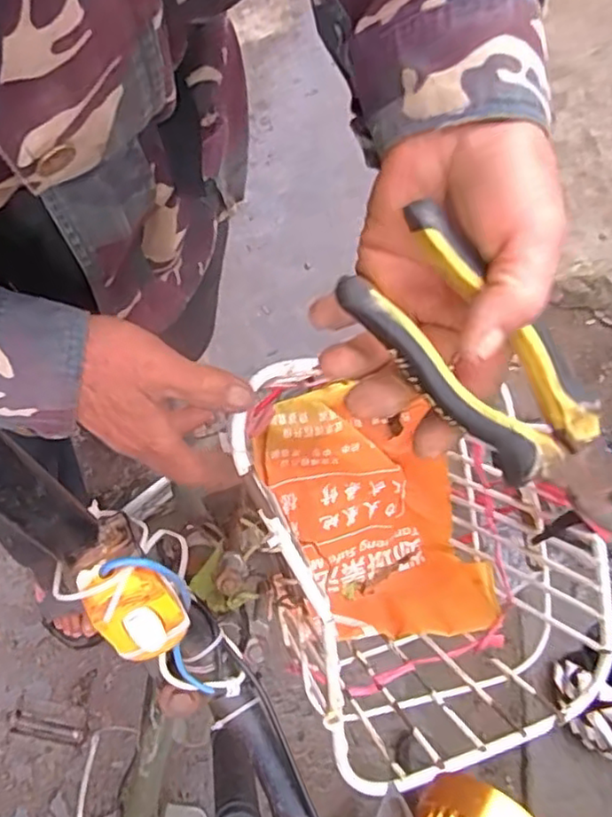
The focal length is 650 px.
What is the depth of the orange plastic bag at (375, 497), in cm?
62.6
